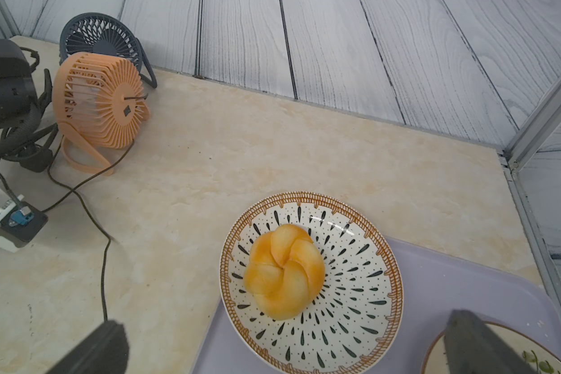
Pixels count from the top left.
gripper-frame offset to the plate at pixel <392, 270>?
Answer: right 13.2 centimeters, down 17.3 centimeters, forward 18.6 centimeters
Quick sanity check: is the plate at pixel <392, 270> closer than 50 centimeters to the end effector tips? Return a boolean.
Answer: true
